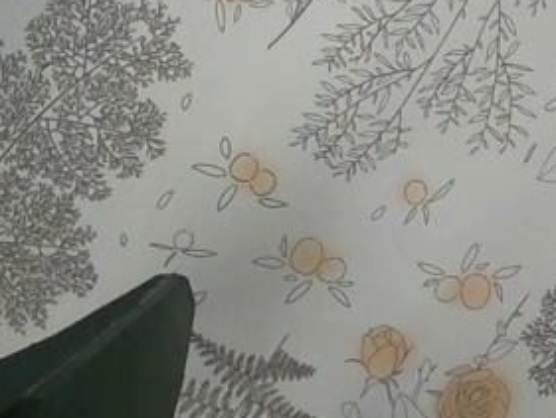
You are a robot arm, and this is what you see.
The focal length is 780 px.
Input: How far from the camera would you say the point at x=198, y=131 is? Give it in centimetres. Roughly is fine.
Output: Roughly 26 centimetres.
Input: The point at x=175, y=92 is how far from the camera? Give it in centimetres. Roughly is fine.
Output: It's roughly 26 centimetres from the lens.
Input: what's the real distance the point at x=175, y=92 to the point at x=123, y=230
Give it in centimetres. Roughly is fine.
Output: It comes to 5 centimetres.
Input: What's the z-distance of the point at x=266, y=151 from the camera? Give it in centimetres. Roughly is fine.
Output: Around 26 centimetres.
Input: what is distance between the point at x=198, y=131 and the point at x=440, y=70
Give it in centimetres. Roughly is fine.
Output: roughly 8 centimetres
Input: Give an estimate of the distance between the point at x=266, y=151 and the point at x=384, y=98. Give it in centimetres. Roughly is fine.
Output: Around 4 centimetres, point to point.
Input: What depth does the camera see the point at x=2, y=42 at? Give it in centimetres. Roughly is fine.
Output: It's 25 centimetres away.
